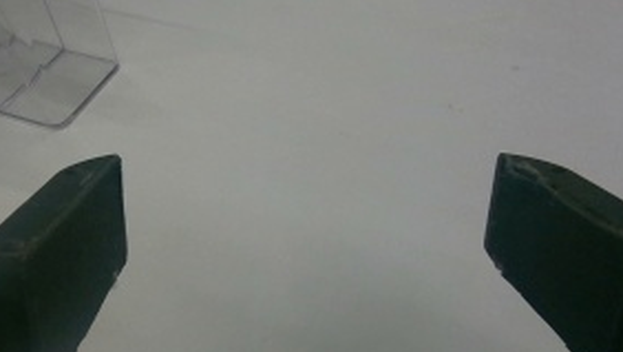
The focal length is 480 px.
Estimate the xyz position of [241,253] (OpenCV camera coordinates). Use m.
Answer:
(-0.029, 0.032, 0.197)

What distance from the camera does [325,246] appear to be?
201 millimetres

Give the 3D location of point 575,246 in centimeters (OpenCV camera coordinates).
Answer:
(4.1, 1.1, 8.0)

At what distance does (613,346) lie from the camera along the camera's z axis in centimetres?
7.5

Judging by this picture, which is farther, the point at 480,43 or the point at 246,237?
the point at 480,43

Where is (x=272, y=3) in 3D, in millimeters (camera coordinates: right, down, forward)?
(-26, -113, 308)

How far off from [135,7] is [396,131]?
0.19 meters

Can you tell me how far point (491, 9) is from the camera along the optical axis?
0.30 metres

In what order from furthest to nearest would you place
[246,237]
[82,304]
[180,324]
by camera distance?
[246,237] → [180,324] → [82,304]

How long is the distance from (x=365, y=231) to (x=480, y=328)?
0.06 m

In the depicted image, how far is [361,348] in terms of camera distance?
6.95 inches

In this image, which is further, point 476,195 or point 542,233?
point 476,195

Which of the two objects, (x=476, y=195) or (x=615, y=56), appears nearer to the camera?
(x=476, y=195)

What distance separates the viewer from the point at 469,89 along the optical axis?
0.26 m

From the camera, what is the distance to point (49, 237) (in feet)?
0.21

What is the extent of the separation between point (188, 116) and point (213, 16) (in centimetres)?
8.9

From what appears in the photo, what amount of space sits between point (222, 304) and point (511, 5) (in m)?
0.25

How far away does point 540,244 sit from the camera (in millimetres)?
88

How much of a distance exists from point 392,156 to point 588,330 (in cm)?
15.6

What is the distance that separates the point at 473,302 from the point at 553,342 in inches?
1.11

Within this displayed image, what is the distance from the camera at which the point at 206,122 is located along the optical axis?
0.792 feet

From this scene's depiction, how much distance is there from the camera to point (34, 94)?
0.25 metres

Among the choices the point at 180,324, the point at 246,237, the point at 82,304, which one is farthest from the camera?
the point at 246,237
